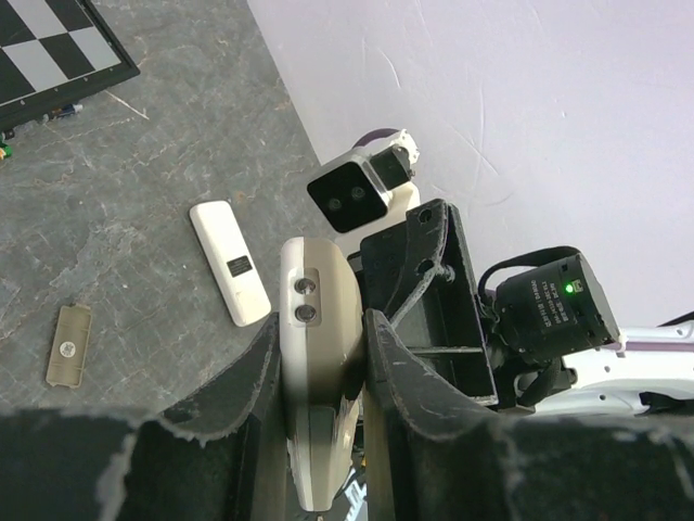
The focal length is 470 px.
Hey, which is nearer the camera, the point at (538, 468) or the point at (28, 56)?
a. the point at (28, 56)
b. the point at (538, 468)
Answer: b. the point at (538, 468)
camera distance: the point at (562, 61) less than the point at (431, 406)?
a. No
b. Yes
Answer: a. No
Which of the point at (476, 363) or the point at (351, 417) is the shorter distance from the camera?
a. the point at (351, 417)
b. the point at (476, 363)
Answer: a. the point at (351, 417)
